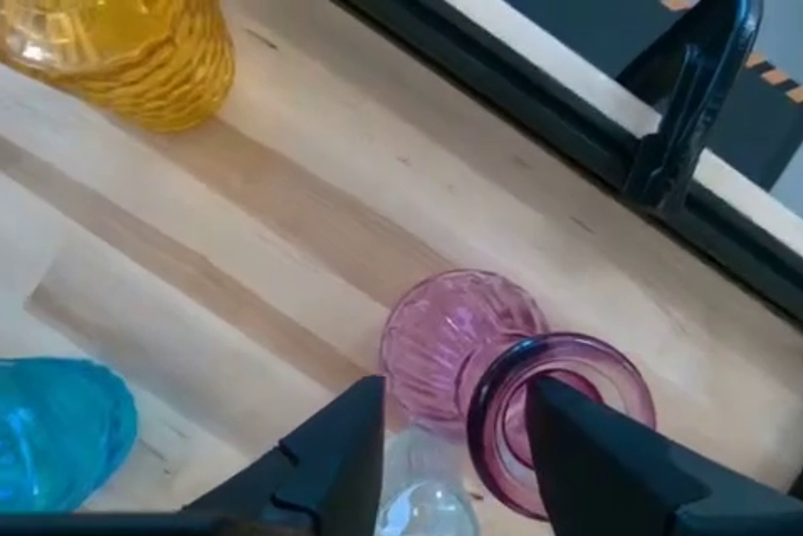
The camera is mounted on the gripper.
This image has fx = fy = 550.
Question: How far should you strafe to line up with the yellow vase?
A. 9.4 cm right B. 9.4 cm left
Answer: B

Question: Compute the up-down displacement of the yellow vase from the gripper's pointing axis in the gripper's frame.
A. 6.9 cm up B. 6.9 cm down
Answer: A

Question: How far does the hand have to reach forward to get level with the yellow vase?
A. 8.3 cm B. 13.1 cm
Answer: A

